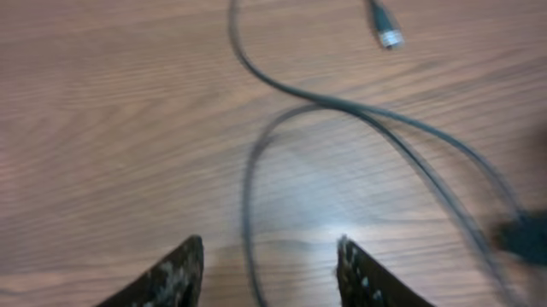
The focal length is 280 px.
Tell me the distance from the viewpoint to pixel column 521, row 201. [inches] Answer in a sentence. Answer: Pixel column 521, row 201 is at a depth of 7.5in.
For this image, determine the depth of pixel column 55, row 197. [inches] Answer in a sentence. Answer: Along the camera's viewing axis, pixel column 55, row 197 is 8.1in out.
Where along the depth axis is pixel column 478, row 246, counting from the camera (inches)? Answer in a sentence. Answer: Relative to the camera, pixel column 478, row 246 sits at a depth of 7.2in.
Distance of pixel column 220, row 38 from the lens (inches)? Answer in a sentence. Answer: Relative to the camera, pixel column 220, row 38 sits at a depth of 9.9in.
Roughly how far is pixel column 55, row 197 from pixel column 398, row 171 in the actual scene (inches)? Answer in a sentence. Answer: Going straight from pixel column 55, row 197 to pixel column 398, row 171 covers 10.0in.
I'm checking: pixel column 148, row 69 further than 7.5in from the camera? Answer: yes
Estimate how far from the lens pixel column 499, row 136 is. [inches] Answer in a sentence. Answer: The camera's distance to pixel column 499, row 136 comes out to 8.2in.
